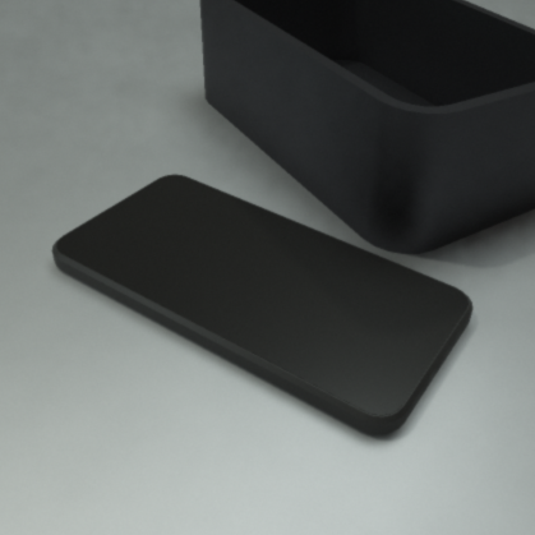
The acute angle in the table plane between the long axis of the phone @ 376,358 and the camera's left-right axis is 36°.
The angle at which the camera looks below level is 39°.
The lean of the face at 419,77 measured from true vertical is 0°.
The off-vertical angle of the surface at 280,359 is 89°.
